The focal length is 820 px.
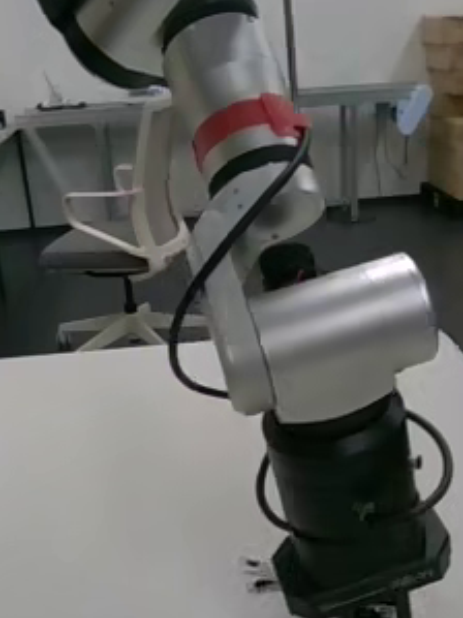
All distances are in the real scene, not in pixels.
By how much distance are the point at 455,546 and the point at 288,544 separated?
0.778 ft

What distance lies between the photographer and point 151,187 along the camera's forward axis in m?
2.74

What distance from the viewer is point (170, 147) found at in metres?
2.83

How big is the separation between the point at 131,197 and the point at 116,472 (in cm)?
192.8

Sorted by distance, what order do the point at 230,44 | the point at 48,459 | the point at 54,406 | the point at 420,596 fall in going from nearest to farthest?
the point at 230,44, the point at 420,596, the point at 48,459, the point at 54,406

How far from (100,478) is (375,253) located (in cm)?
331.8

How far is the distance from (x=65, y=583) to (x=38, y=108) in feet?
13.32

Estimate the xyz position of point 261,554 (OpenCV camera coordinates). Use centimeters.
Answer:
(2.7, 22.1, 71.3)

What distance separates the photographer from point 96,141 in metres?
4.58

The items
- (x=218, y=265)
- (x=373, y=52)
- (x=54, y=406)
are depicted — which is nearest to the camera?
(x=218, y=265)

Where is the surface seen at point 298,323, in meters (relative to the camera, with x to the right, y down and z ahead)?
(0.035, 0.008, 0.420)

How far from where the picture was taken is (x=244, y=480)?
2.752 ft

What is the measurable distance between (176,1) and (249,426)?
572mm

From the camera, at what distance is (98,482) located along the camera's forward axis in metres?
0.86

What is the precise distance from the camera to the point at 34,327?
3.28 m

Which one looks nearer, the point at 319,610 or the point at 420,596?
the point at 319,610

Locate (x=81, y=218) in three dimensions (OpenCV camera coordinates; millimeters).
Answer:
(-500, -299, 2767)

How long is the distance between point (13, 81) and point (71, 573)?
4.16 meters

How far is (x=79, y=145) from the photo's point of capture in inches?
180.92

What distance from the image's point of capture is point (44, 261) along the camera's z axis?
2.74 m

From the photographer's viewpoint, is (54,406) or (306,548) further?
(54,406)

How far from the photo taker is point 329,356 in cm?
42.1
